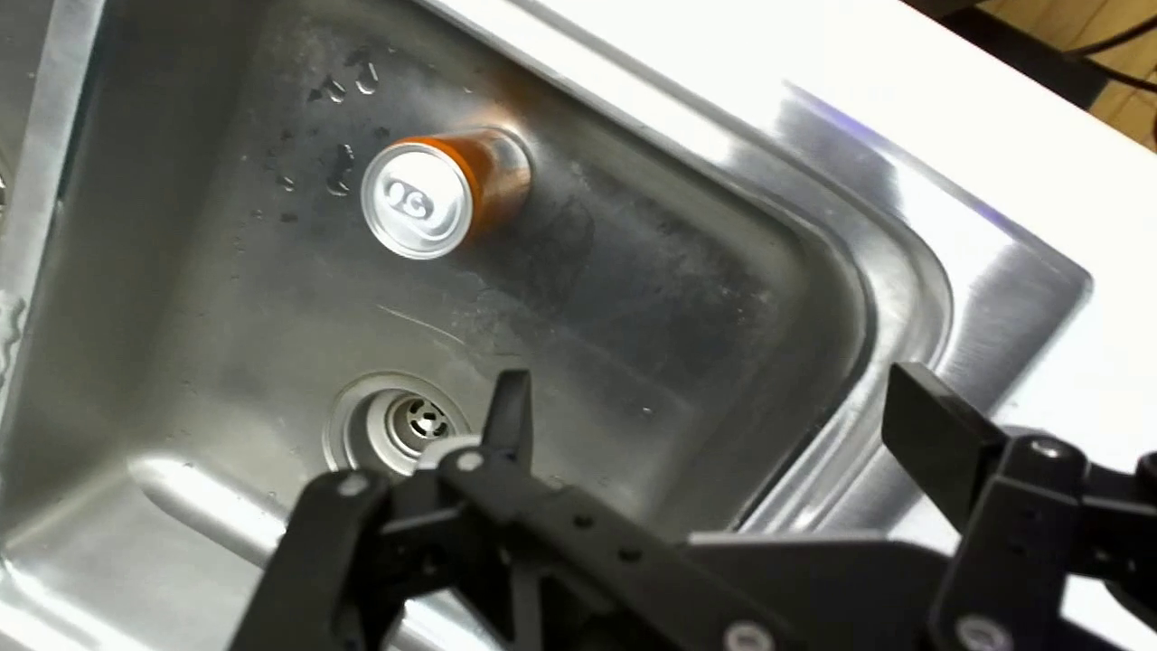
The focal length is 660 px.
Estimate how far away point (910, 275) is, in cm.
25.7
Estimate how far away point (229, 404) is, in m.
0.49
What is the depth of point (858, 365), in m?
0.28
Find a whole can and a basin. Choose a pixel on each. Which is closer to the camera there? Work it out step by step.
Whole can: at (493, 180), depth ≈ 32.6 cm
Basin: at (634, 270), depth ≈ 40.3 cm
Depths: 32.6 < 40.3
Closer: whole can
